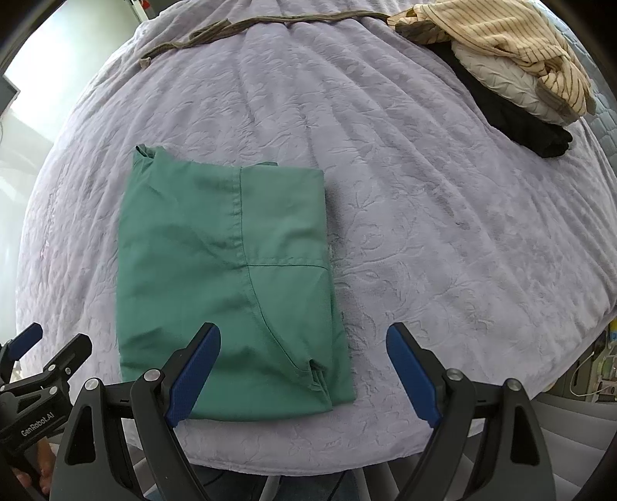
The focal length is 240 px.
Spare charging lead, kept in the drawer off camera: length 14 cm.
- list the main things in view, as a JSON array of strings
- ["folded green cloth item", "pale lilac-grey bed cover", "long olive strap", "pile of cream, striped and black fabric", "black gripper with blue pads", "white cable"]
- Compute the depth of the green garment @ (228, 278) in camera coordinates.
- 22.5cm.
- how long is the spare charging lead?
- 14 cm
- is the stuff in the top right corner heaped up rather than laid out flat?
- Yes, it's heaped in a pile.
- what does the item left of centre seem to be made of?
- woven fabric
